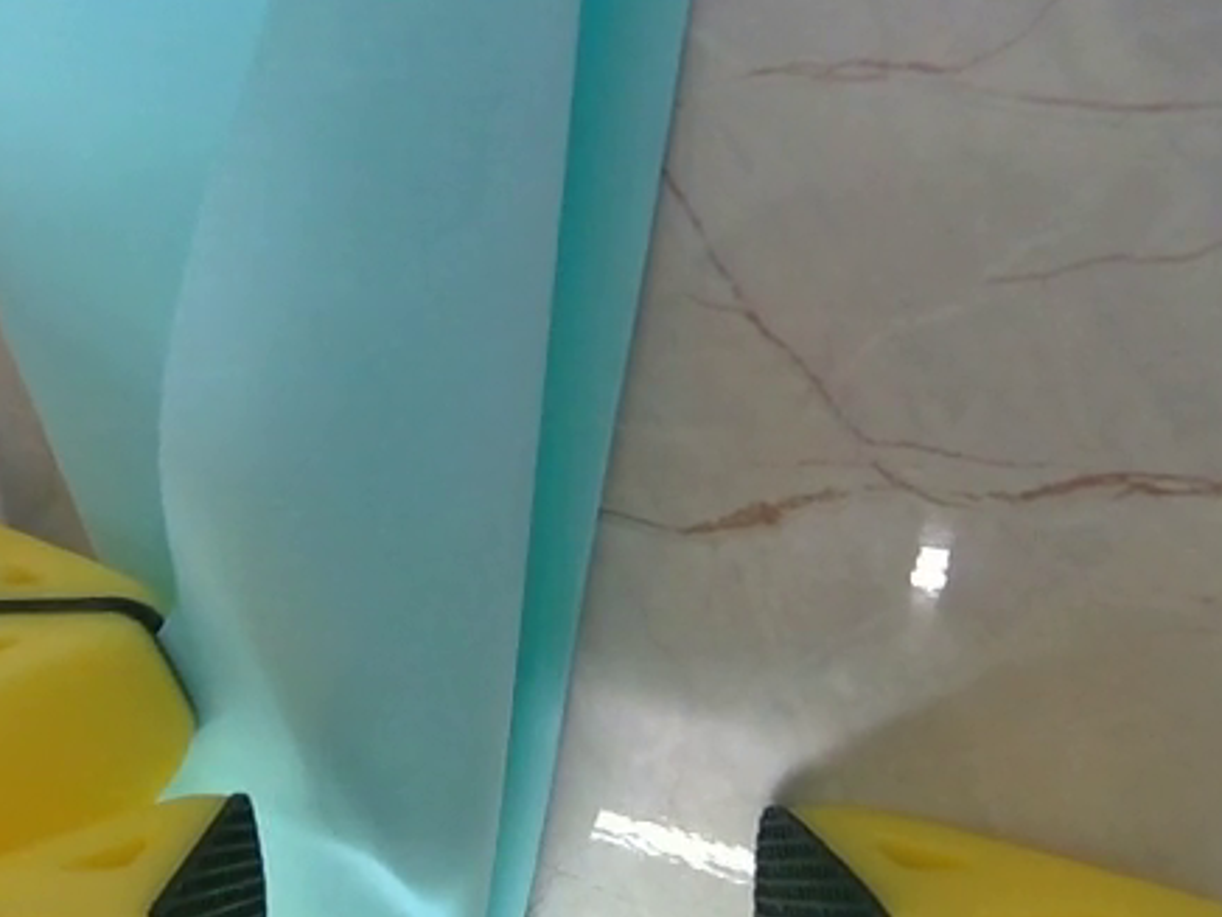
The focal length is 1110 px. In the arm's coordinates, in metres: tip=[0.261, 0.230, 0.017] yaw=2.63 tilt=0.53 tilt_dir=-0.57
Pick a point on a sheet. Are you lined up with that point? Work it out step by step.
Sheet: pixel (404, 318)
Going straight down, the gripper lands at: (568, 781)
Gap right in the picture ~ -0.012 m
Gap up in the picture ~ 0.044 m
Picture right, in the arm's axes = (cos(yaw), sin(yaw)) = (cos(2.63), sin(2.63)) = (-0.872, 0.490)
Picture up, in the arm's axes = (-sin(yaw), cos(yaw)) = (-0.490, -0.872)
Move = gap right * picture right + gap up * picture up = -0.012 * (-0.872, 0.490) + 0.044 * (-0.490, -0.872) = (-0.011, -0.044) m
Goal = tip + move = (0.261, 0.230) + (-0.011, -0.044) = (0.250, 0.186) m
Length of the move = sqrt((-0.011)**2 + (-0.044)**2) = 0.045 m
Lined up (within 0.02 m)? 0.045 >= 0.02, so no
